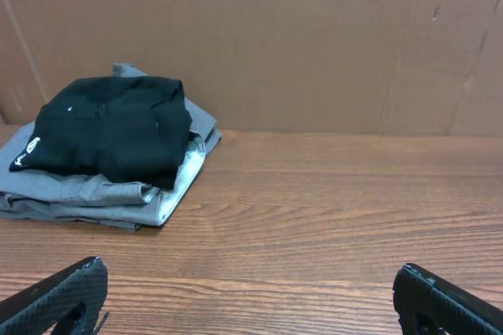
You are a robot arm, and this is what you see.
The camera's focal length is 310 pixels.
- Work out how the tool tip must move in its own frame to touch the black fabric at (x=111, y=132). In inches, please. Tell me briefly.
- You'd move 6.9 in left, 2.1 in down and 11.2 in forward.
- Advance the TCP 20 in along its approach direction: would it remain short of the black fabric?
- No
